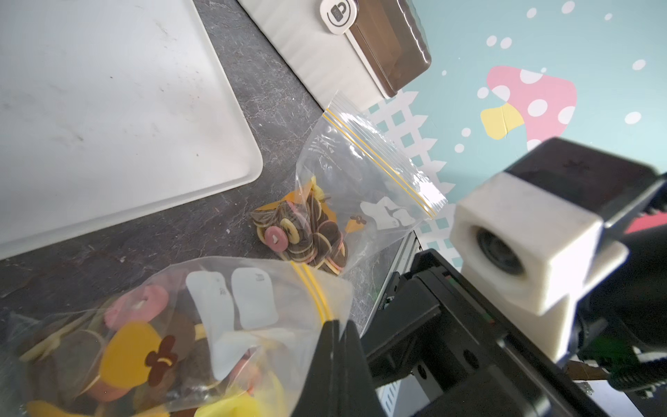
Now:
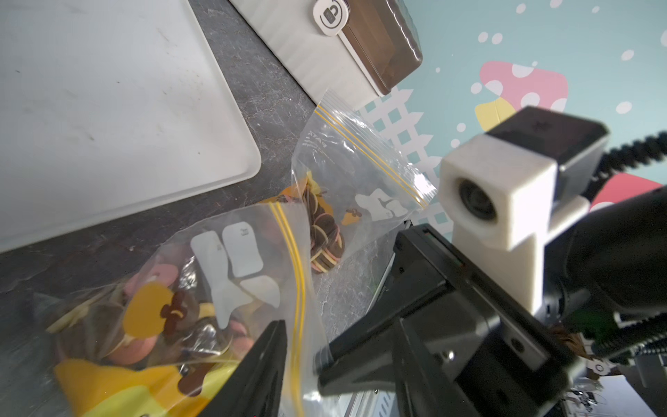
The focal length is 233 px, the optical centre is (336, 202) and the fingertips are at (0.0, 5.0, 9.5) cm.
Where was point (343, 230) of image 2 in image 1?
[346, 238]
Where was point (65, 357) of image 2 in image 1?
[32, 397]
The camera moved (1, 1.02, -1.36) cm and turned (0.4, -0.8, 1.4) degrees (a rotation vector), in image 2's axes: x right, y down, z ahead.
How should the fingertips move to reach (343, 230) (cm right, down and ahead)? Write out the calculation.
Same point in image 1: (346, 238)
Lens distortion: small
With the camera's turn undone = (346, 238) rotated by (-0.4, 0.8, -1.4) degrees = (350, 239)
Parallax in y = 239 - 230 = 9 px, too small to triangulate
Depth by eye ≈ 33.4 cm
Right of the camera ≈ 0.9 cm
Down from the camera ≈ 3.8 cm
From the fingertips = (right, down, depth) - fingertips = (0.9, 3.8, 33.4) - (0.0, 5.0, 9.5) = (0.9, -1.2, 23.9) cm
Would the fingertips close on that exact spot? no
